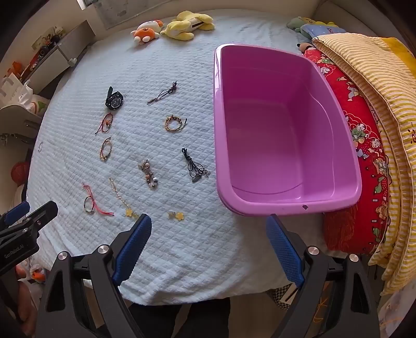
### I'd like the distance from the camera to the purple tub at pixel (285, 125). A rough figure will do.
Approx. 41 cm

### the point at (143, 103) or the point at (246, 60) nearer to camera
The point at (246, 60)

### Length of the straight line joining the purple tub at pixel (285, 125) and the point at (121, 113)? A rough figure will do.
Approx. 53 cm

### The point at (258, 268) and the point at (168, 160): distance? A rough figure will do.
Approx. 35 cm

### Which is nearer in depth, the point at (225, 252) or the point at (121, 113)?
The point at (225, 252)

